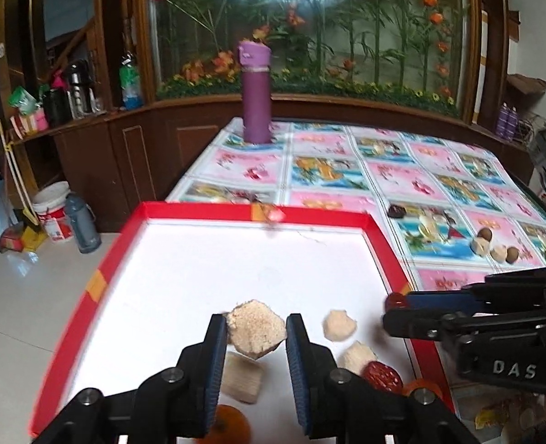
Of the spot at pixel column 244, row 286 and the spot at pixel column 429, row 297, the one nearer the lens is the spot at pixel column 429, row 297.
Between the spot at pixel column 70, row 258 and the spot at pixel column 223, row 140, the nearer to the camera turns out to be the spot at pixel column 223, row 140.
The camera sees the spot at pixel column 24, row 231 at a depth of five feet.
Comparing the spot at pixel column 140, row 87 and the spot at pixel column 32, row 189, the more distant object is the spot at pixel column 32, row 189.
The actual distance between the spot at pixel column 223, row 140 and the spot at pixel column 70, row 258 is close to five feet.
